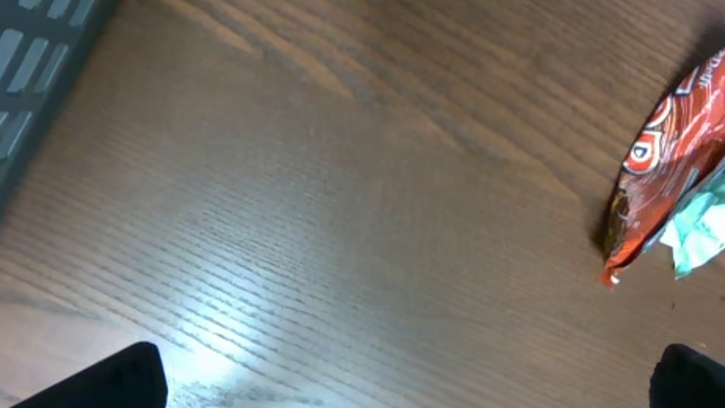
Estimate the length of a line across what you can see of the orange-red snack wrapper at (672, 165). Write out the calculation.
Physical size: about 4.7 cm
Edge pixels: (640, 135), (696, 188)
Size in pixels = sqrt((696 - 640)^2 + (188 - 135)^2) = 77 px
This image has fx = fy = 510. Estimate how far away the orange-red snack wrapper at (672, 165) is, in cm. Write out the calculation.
Depth = focal length * physical size / size in pixels = 510 * 4.7 / 77 = 31.1 cm
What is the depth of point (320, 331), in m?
0.32
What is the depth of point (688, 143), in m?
0.31
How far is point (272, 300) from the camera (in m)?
0.32
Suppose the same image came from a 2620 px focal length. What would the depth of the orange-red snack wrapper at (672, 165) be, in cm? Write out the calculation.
Depth = focal length * physical size / size in pixels = 2620 * 4.7 / 77 = 159.9 cm
